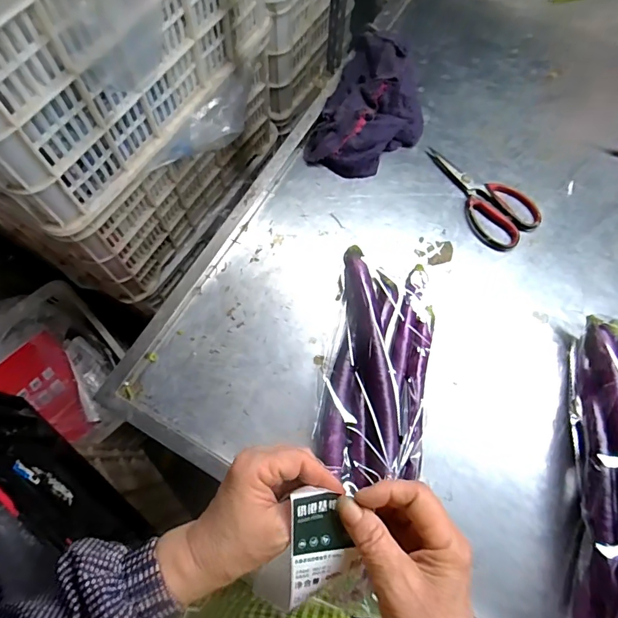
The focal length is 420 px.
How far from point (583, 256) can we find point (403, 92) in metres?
0.355

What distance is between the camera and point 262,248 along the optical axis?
586 millimetres

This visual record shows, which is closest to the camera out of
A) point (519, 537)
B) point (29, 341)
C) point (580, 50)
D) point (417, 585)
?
point (417, 585)

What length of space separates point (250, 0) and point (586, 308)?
76.8 cm

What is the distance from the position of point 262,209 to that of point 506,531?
50.9cm

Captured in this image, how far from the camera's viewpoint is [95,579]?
0.274 metres

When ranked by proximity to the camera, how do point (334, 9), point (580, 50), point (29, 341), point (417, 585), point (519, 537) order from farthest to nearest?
1. point (29, 341)
2. point (580, 50)
3. point (334, 9)
4. point (519, 537)
5. point (417, 585)

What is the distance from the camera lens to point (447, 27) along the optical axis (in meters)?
0.733

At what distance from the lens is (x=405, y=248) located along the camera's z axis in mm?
592

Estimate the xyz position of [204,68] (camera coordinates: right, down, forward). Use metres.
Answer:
(-0.189, -0.436, 0.767)

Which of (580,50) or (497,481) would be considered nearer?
(497,481)

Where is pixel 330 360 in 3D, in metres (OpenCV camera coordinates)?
(0.026, 0.064, 0.527)

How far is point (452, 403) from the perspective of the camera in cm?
51.9

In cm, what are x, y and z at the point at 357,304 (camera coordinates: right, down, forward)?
(6.0, -0.6, 52.1)

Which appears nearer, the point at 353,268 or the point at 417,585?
the point at 417,585

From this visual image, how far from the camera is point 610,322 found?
1.752ft

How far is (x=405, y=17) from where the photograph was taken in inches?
29.11

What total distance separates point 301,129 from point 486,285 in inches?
13.85

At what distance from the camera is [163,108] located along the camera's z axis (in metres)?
0.727

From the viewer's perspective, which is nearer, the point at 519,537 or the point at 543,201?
the point at 519,537

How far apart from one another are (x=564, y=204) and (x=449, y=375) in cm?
32.5

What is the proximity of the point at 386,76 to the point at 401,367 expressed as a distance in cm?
43.9

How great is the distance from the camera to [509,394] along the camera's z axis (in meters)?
0.542
